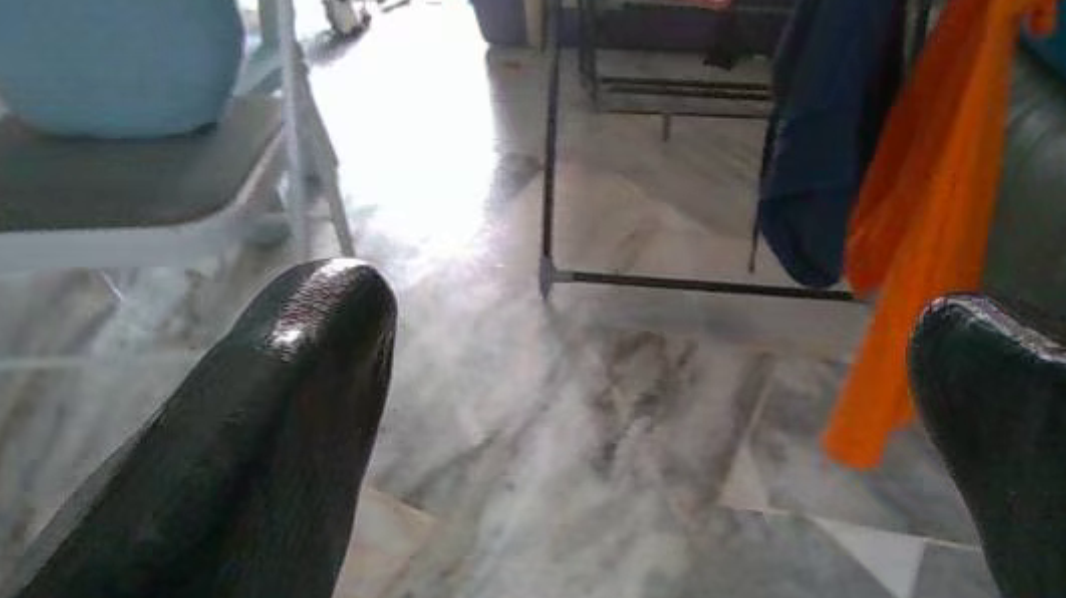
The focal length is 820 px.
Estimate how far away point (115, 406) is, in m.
1.11
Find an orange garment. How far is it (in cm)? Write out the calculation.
Pixel: (926, 205)
Edge pixels: (890, 116), (1000, 148)
Apparent span = √((1000 − 890)² + (148 − 116)²) = 115 px
Physical span ≈ 10.0 cm
Distance = focal length × physical span / apparent span = 820 × 10.0 / 115 = 71.3 cm
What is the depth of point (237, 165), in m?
0.89
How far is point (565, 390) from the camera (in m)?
1.17
